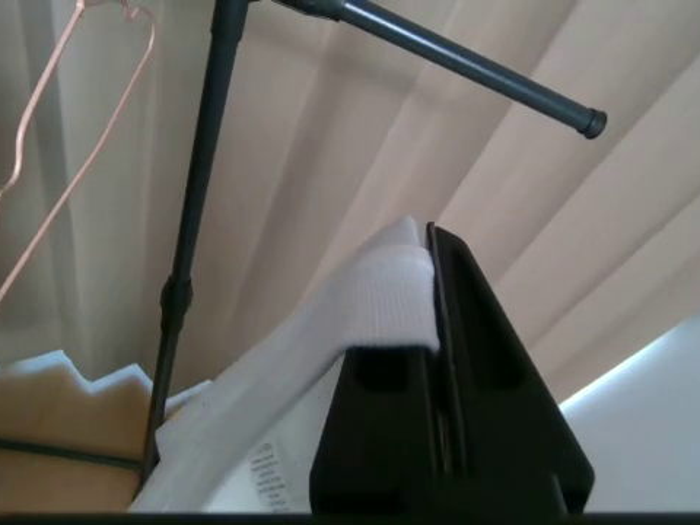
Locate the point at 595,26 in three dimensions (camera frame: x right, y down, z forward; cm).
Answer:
(31.0, -29.7, 56.5)

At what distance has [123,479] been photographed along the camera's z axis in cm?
116.0

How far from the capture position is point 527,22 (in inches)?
22.73

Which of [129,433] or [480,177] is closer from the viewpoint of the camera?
[480,177]

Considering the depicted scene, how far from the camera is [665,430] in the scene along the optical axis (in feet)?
3.03

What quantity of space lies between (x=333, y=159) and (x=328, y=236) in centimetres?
15.9

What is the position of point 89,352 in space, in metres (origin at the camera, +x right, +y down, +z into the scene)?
(-0.609, 0.212, 1.155)

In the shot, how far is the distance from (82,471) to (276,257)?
71.5 cm

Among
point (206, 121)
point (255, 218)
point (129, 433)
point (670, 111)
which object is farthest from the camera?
point (129, 433)

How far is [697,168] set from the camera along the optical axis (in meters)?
0.69

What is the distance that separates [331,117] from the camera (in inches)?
28.72

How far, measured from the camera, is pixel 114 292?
3.404 ft

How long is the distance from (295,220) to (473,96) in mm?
390

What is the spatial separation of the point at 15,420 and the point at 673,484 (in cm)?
147.0

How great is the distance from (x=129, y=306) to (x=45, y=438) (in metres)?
0.39

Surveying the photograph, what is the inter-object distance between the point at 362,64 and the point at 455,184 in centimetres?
24.1

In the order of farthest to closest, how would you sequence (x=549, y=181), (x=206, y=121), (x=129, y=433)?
(x=129, y=433)
(x=549, y=181)
(x=206, y=121)

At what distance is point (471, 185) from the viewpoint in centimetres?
76.4

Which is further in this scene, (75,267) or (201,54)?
(75,267)

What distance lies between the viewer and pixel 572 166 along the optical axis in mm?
715

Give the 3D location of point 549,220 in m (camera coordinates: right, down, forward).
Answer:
(0.350, -0.073, 0.795)

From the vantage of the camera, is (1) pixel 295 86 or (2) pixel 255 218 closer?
(1) pixel 295 86

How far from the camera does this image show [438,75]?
2.121 feet
